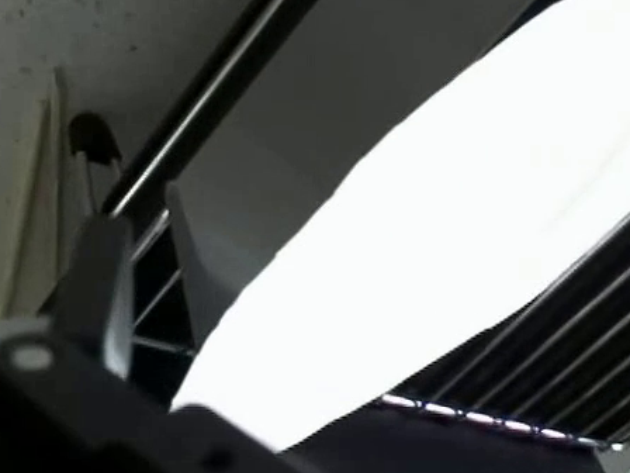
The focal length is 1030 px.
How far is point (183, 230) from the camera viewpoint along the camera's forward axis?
0.312 m

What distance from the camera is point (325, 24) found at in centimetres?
28.5

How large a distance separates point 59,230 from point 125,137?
4.8 cm

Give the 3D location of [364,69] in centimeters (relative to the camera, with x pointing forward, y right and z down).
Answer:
(26.6, 1.3, -4.3)

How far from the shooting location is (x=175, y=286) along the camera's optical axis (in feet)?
1.184

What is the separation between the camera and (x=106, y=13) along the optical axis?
38.0 cm

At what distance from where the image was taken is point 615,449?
541 millimetres

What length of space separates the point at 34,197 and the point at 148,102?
0.221 ft

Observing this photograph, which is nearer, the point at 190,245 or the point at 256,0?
the point at 190,245

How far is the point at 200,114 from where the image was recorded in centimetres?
33.9

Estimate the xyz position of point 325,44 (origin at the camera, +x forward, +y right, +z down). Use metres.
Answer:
(0.282, 0.003, -0.053)

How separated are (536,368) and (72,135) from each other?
0.223 m

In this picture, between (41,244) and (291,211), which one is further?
(41,244)

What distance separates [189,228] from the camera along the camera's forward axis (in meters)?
0.310

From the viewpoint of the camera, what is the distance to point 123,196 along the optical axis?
0.360 m

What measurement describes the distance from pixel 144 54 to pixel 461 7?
18.9 cm
